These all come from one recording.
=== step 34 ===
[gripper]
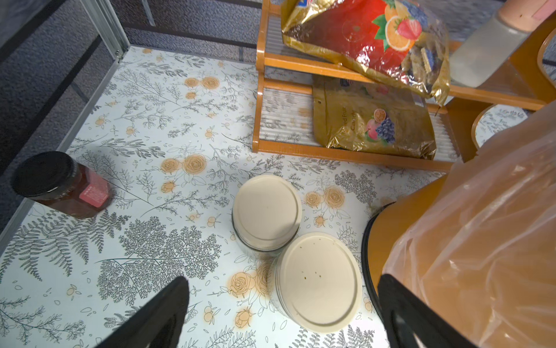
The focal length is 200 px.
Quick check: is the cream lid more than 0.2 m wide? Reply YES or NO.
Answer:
NO
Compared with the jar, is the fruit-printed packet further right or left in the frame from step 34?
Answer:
Right
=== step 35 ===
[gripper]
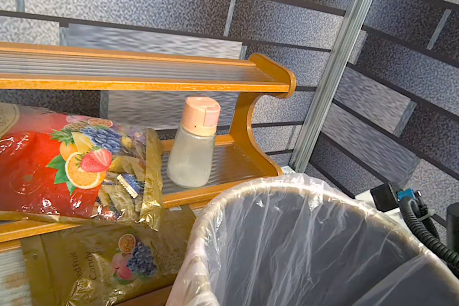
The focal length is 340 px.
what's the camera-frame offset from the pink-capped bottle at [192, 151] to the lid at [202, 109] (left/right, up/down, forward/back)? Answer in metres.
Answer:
0.014 m to the right, 0.048 m up, 0.028 m back
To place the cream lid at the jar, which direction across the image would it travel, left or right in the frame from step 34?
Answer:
Left
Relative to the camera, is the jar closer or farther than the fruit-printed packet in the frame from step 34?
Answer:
Closer
